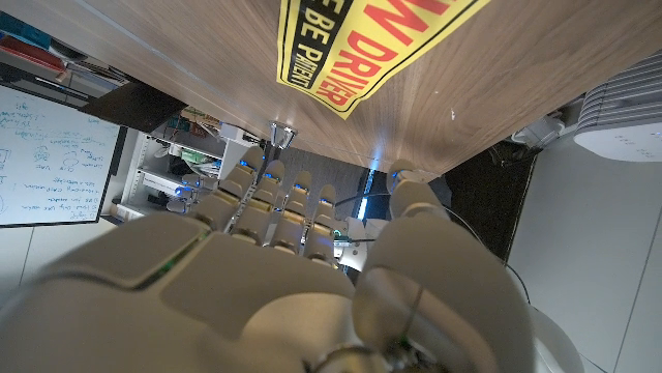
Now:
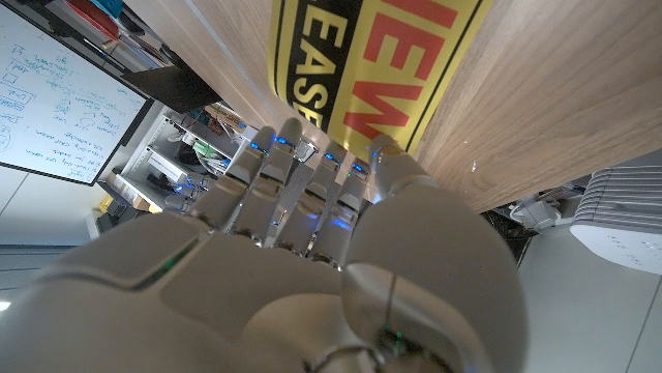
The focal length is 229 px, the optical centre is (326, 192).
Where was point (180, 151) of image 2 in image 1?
[171, 165]
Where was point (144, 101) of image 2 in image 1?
[118, 125]
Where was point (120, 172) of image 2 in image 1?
[120, 201]
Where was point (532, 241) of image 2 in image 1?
[538, 158]
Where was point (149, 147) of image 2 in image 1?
[139, 169]
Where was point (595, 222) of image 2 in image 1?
[599, 125]
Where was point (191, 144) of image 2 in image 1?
[179, 155]
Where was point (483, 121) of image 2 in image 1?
[448, 66]
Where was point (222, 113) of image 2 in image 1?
[200, 114]
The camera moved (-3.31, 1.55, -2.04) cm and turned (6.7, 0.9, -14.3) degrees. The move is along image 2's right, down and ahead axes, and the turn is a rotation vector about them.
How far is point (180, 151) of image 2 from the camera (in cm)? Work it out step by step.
In image 1: (171, 165)
Lens distortion: small
Without the rotation = (171, 165) rotated by (-6.7, -0.9, 14.3) degrees = (177, 154)
Disparity in x = 177 − 180 = -3 px, too small to triangulate
Depth ≈ 222.7 cm
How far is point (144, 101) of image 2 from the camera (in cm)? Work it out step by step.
In image 1: (118, 125)
Lens distortion: small, but non-square pixels can throw off triangulation
Depth ≈ 188.1 cm
